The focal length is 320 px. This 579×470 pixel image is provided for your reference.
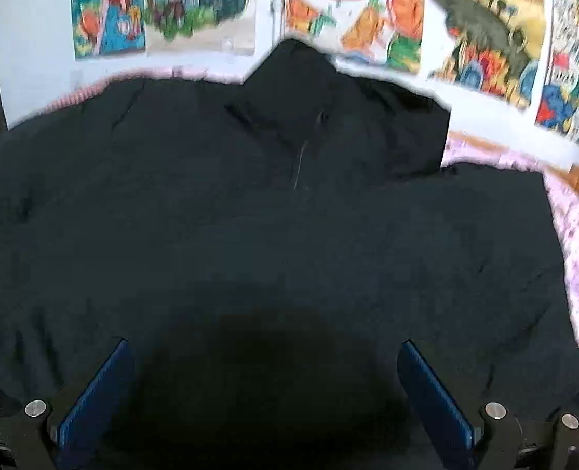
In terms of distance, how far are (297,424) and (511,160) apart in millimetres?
527

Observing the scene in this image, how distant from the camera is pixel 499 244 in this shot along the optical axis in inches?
9.10

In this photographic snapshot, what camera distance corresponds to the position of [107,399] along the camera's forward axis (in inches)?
3.13

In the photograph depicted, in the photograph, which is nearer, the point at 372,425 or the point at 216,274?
the point at 372,425

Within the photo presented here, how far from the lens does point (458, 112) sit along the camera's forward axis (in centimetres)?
54.1

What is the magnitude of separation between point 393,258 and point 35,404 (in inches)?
8.87

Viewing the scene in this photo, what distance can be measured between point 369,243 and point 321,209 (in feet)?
0.17

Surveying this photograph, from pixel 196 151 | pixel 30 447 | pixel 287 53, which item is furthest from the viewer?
pixel 287 53

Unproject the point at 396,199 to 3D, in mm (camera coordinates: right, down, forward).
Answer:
(93, -31, 265)

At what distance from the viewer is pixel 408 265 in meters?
0.22

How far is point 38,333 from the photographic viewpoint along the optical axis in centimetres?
12.7

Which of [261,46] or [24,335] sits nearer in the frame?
[24,335]

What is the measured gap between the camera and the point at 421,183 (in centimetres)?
27.3

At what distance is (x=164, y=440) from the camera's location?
4.39 inches

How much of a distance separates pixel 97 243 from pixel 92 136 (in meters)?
0.13

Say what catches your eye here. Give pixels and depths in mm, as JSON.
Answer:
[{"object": "large black jacket", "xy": [260, 222], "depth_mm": 233}]

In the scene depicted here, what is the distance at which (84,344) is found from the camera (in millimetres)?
127

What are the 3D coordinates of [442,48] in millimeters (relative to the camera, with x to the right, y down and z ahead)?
(295, -353, 479)
